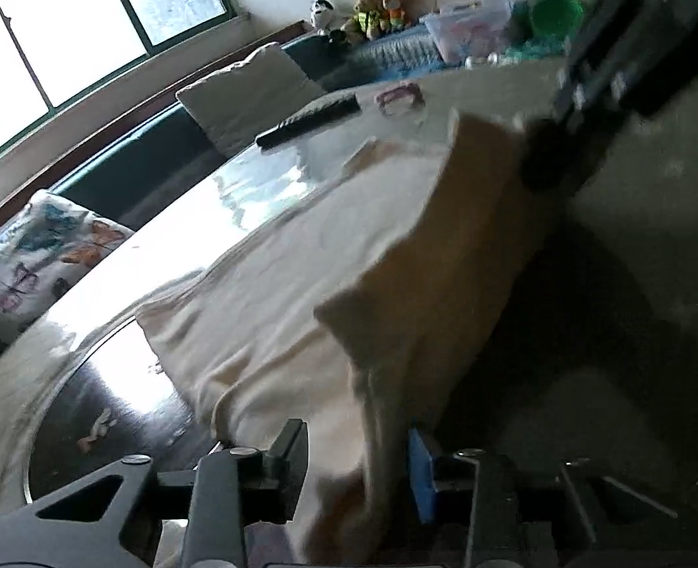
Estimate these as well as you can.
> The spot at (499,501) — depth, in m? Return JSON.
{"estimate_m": 0.079}
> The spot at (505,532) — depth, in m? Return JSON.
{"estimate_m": 0.068}
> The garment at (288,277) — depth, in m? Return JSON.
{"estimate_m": 0.343}
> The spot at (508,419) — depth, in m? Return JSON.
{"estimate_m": 0.184}
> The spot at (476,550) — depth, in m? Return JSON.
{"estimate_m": 0.064}
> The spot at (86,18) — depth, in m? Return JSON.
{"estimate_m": 2.274}
